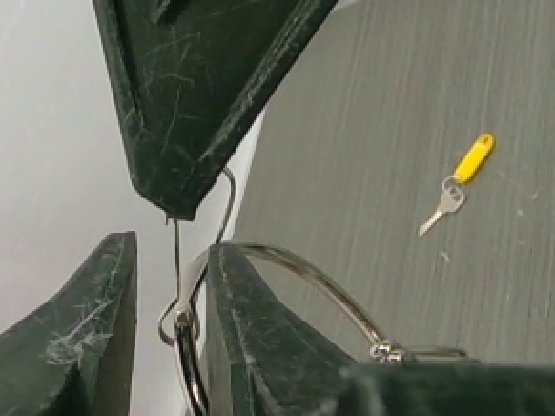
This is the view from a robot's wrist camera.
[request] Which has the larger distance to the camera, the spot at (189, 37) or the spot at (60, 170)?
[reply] The spot at (60, 170).
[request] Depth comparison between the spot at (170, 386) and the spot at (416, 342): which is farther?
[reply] The spot at (170, 386).
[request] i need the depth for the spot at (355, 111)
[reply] 809 mm.
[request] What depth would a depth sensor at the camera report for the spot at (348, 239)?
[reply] 742 mm.
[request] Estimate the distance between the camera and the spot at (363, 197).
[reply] 749 mm.
